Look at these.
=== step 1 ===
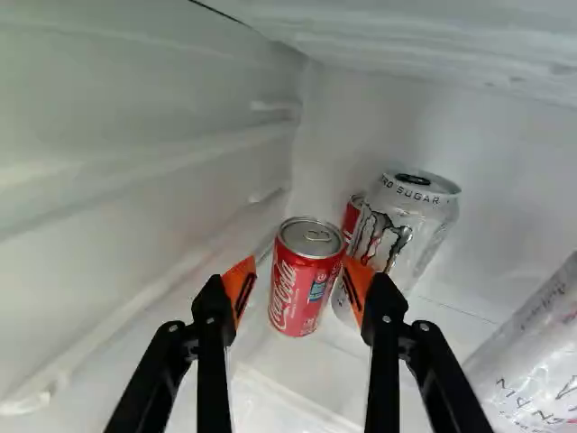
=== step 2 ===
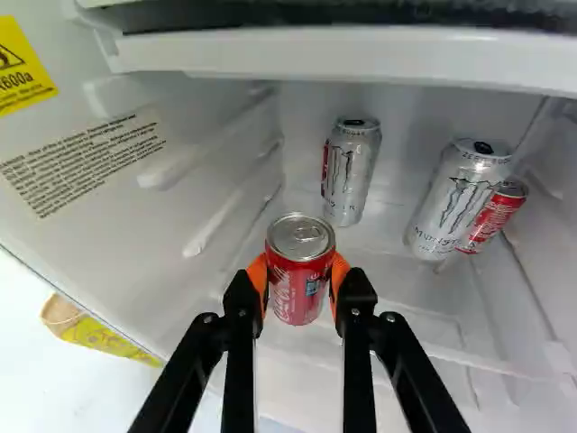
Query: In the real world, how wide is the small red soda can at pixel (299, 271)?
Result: 0.047 metres.
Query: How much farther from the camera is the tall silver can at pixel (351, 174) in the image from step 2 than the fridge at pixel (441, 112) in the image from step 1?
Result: 0.085 metres.
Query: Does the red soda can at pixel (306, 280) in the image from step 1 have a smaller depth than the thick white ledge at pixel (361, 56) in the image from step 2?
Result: Nope.
